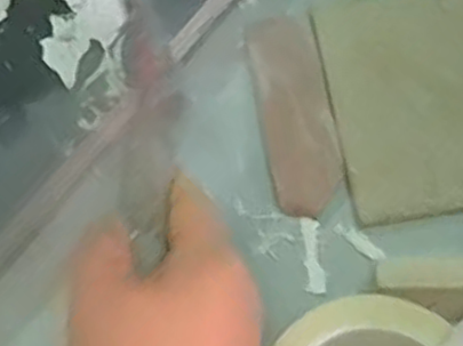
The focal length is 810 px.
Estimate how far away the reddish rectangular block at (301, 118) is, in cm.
47.4
